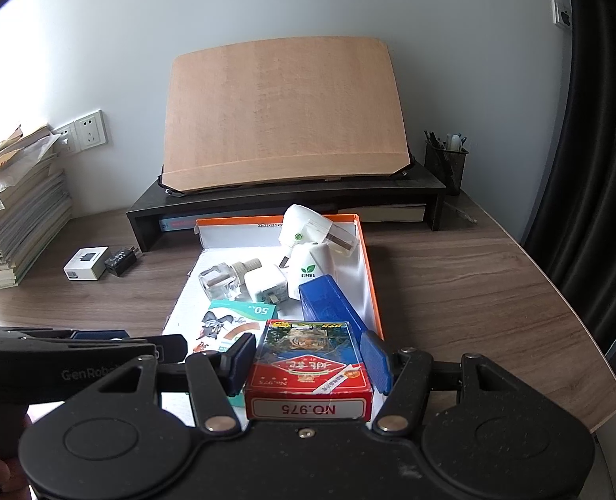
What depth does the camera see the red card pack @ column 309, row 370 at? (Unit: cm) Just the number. 11.3
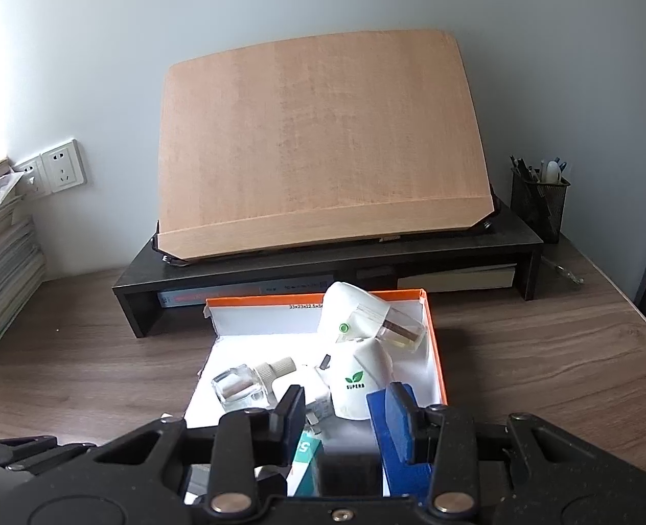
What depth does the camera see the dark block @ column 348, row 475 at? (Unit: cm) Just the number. 24.4
